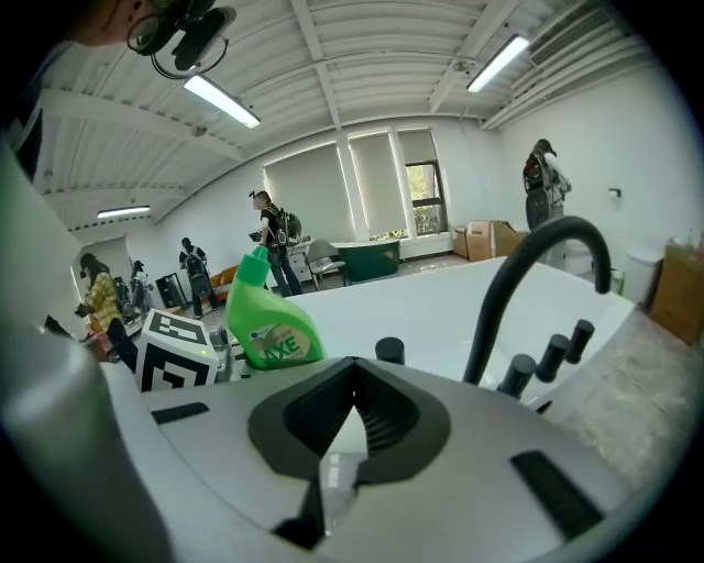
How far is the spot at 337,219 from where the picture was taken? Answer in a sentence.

The depth of the spot at 337,219 is 2.96 meters.

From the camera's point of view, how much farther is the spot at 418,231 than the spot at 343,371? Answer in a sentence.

How much farther the spot at 418,231 is than the spot at 343,371 from the camera: 3.01 meters.

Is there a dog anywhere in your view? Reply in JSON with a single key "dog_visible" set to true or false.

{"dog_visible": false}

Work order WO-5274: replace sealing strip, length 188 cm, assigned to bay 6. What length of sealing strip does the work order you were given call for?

The work order calls for a sealing strip 188 cm long.

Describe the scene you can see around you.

I'm in a bright room with white walls, a ribbed white ceiling and strip lights, seen through a wide fisheye view. In front of my gripper there is a white tub with a black curved tap, and a green spray bottle stands next to it. Several people wearing backpacks are standing around the room.

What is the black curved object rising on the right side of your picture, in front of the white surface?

It looks like a black curved tap.

